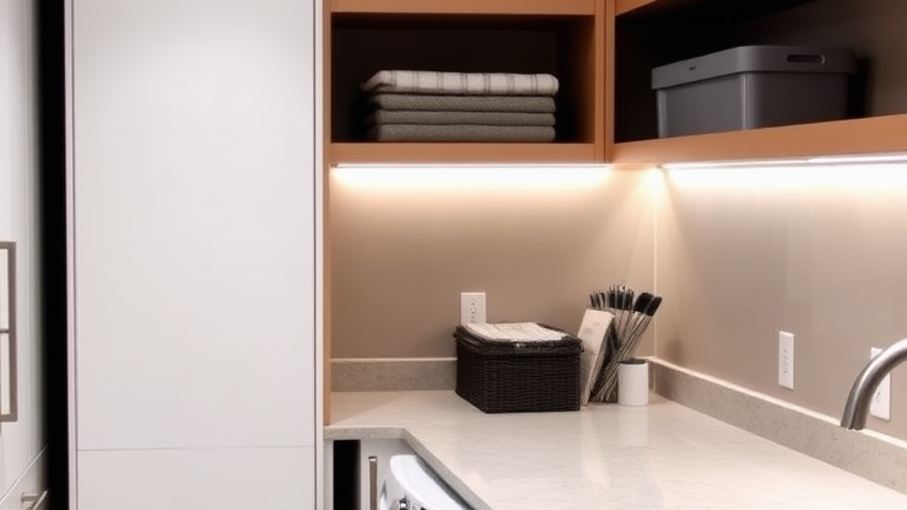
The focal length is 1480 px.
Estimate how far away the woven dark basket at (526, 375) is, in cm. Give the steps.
Edges: (456, 369), (582, 369)
Real size ≈ 28.8 cm
Size in pixels = 582 - 456 = 126 px
Distance from the camera = focal length * real size / size in pixels = 1480 * 28.8 / 126 = 338.3 cm
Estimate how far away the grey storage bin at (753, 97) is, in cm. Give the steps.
Edges: (651, 87), (856, 68)
Real size ≈ 38.0 cm
Size in pixels = sqrt((856 - 651)^2 + (87 - 68)^2) = 206 px
Distance from the camera = focal length * real size / size in pixels = 1480 * 38.0 / 206 = 273.0 cm
